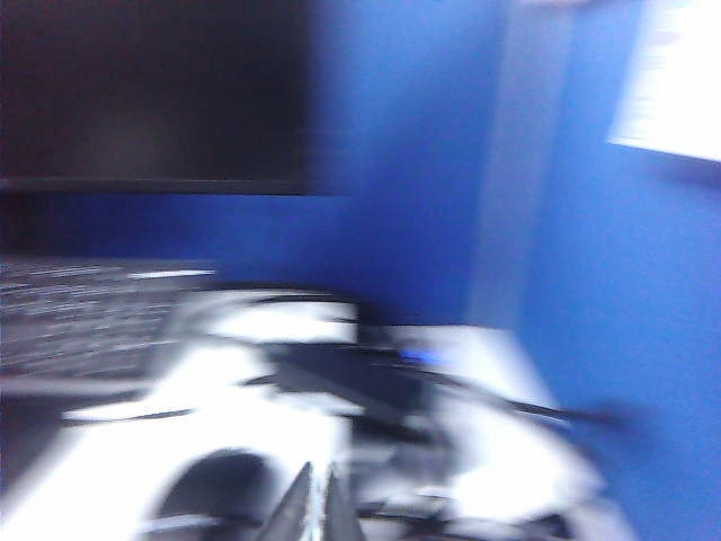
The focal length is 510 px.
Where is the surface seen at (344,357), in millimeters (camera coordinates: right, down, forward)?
(-18, 69, 397)

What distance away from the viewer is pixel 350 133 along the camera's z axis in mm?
563

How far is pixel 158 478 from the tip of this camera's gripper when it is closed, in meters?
0.25

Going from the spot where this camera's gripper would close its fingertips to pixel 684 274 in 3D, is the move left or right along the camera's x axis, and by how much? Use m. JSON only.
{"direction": "right", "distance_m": 0.191}

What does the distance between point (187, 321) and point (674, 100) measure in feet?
1.26

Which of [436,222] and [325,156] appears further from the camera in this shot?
[436,222]

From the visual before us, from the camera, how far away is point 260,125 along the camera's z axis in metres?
0.41

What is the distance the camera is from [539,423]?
46.6 centimetres

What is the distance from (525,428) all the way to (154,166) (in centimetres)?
39.3

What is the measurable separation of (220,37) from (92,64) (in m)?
0.10

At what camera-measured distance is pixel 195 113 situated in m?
0.41

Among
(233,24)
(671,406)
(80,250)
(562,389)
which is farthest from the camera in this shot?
(80,250)

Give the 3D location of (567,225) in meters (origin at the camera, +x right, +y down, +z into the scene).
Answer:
(0.176, -0.038, 0.451)

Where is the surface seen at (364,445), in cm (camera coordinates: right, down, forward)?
(-0.2, 11.8, 34.2)

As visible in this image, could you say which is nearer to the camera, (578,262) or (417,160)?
(578,262)

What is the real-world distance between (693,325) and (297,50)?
326 mm

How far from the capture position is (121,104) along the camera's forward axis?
0.41m

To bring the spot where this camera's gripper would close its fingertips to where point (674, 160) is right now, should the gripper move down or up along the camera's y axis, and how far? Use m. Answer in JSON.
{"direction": "up", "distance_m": 0.102}

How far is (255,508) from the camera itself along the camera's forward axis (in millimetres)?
240

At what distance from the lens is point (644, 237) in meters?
0.34

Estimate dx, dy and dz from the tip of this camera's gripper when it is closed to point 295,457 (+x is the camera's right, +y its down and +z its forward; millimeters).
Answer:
(-36, 81, 226)

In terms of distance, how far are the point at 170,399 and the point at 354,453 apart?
5.68 inches

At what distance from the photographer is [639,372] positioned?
335mm

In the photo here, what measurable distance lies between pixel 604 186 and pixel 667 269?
0.10m

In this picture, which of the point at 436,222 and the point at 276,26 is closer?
the point at 276,26

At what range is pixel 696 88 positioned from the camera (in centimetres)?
28.8

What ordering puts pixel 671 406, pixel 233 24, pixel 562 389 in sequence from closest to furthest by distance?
pixel 671 406, pixel 233 24, pixel 562 389
